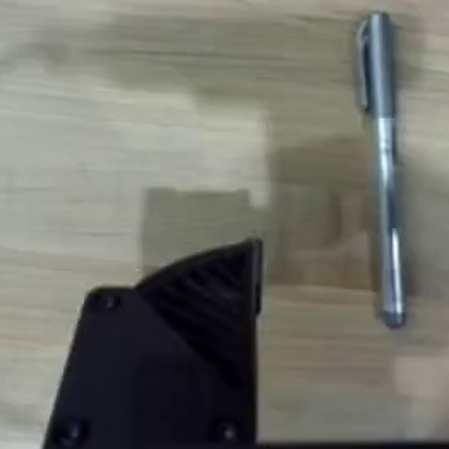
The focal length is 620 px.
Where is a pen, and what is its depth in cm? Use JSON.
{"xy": [381, 170], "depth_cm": 29.1}
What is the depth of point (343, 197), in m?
0.294
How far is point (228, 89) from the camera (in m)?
0.285
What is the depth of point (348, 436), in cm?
30.7
